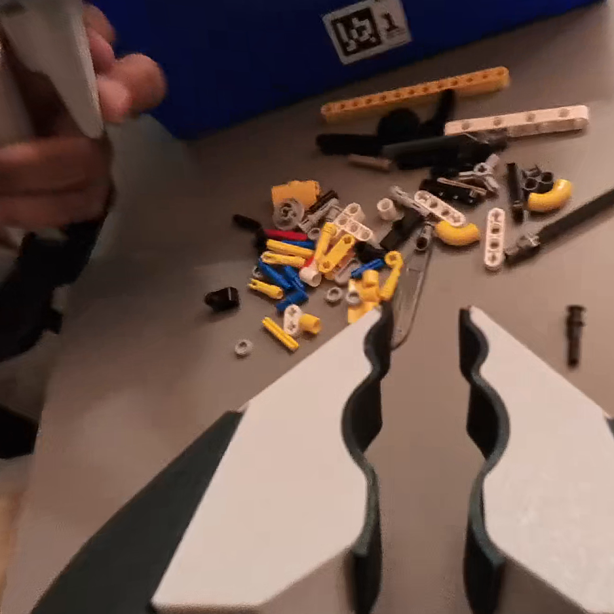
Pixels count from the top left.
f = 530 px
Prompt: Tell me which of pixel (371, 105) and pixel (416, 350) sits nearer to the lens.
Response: Pixel (416, 350)

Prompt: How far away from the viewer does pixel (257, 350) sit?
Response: 10.3 inches

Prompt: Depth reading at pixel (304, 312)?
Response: 10.3 inches

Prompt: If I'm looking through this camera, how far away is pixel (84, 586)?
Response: 2.8 inches

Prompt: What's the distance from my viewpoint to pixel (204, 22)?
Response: 11.5 inches

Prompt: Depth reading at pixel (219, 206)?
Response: 12.6 inches

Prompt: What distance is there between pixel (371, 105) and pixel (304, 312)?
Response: 4.9 inches

